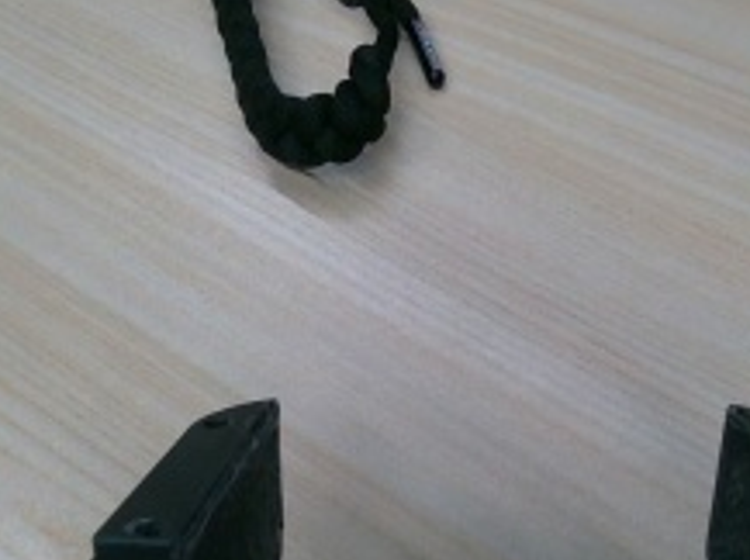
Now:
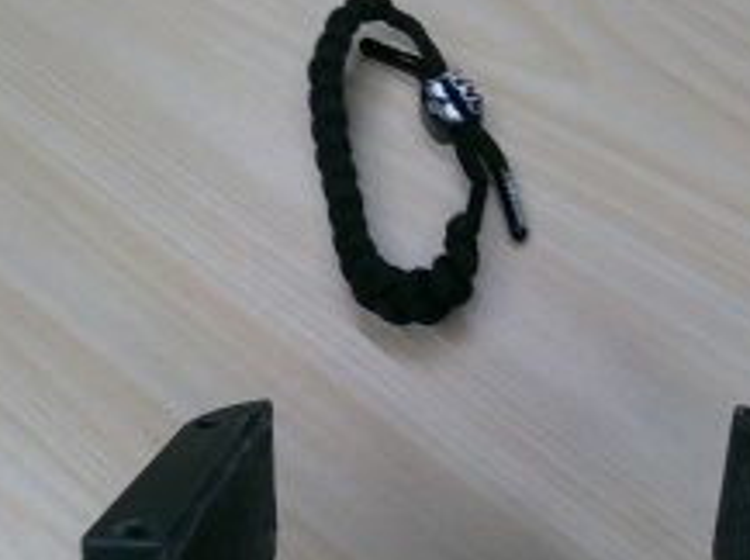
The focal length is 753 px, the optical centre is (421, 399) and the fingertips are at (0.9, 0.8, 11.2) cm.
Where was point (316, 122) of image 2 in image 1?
out of view
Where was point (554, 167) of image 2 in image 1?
[470, 19]
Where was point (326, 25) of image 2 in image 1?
out of view
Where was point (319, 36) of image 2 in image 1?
out of view
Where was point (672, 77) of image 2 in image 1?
out of view
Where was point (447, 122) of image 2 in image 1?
out of view
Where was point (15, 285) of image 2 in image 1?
out of view
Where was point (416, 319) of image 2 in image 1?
[328, 158]
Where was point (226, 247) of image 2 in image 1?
[127, 119]
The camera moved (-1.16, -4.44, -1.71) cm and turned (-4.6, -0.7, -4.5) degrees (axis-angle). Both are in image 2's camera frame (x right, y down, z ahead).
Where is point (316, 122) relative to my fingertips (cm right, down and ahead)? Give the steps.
Same point in image 1: out of view, so can't triangulate
Depth ~ 17.8 cm
Right of the camera = (x - centre x) * depth / focal length = (316 - 421) * 17.8 / 753 = -2.5 cm
Down from the camera = (y - centre y) * depth / focal length = (122 - 399) * 17.8 / 753 = -6.5 cm
Offset = (right, down, depth) - fingertips = (-2.5, -6.5, 17.8) - (0.9, 0.8, 11.2) = (-3.4, -7.3, 6.6) cm
Between the fingers? no
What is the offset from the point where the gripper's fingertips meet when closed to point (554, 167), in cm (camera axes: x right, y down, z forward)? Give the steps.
Same point in image 1: (470, 19)
Lens distortion: small
Corrected for the turn = (470, 19) rotated by (4.6, 0.7, 4.5) degrees = (515, -55)
Disparity in y = -55 - 167 = -222 px
Pixels from centre = -55 - 399 = -454 px
Depth = (focal length * move down - pixels from centre * move ahead) / disparity = (753 * (-4.44) - (-454) * (-1.71)) / (-222) = (-3343.32 - 776.34) / (-222) = -4119.66 / (-222) = 18.6 cm
Right of the camera = (x - centre x) * depth / focal length = (554 - 421) * 18.6 / 753 = 3.3 cm
Down from the camera = (y - centre y) * depth / focal length = (167 - 399) * 18.6 / 753 = -5.7 cm
Offset = (right, down, depth) - fingertips = (3.3, -5.7, 18.6) - (0.9, 0.8, 11.2) = (2.4, -6.5, 7.4) cm
Between the fingers? no
